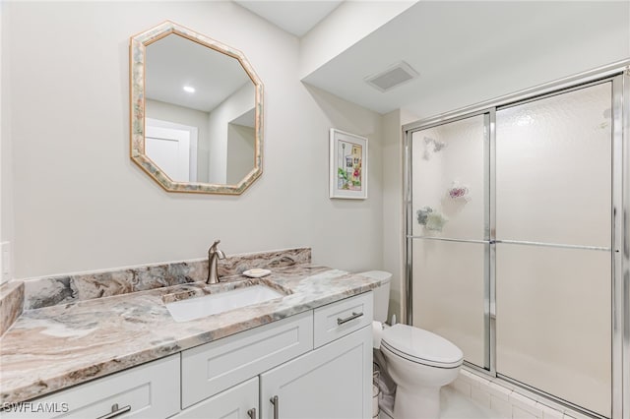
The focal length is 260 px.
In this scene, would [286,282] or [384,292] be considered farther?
[384,292]

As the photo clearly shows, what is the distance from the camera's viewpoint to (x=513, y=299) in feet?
5.90

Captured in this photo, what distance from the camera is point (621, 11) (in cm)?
117

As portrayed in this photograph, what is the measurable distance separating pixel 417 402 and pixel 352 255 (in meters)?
1.00

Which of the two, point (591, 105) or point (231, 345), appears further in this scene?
point (591, 105)

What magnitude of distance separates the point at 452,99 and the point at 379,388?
6.98ft

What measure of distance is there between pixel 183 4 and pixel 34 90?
0.77 meters

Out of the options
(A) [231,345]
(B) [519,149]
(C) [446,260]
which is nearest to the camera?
(A) [231,345]

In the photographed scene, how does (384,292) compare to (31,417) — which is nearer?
(31,417)

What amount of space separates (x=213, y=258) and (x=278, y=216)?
1.58 feet

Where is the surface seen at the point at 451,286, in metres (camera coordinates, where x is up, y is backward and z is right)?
(-0.62, -2.08, 1.09)

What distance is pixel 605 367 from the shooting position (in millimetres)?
1458

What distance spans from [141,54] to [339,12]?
106cm

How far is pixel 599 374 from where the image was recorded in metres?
1.48

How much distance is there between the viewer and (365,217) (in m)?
2.21

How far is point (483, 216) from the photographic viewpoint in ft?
6.21

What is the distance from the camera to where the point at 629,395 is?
4.42 ft

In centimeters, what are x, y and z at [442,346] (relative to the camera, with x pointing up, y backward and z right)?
(-82, -154, 76)

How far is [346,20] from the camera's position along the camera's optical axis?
143 centimetres

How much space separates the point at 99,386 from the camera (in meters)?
0.60

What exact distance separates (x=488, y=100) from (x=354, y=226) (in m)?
1.31

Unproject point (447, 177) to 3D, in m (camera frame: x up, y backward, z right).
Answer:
(0.26, -2.10, 1.07)

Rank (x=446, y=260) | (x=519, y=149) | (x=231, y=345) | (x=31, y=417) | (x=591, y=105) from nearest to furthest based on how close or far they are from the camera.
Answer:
(x=31, y=417)
(x=231, y=345)
(x=591, y=105)
(x=519, y=149)
(x=446, y=260)
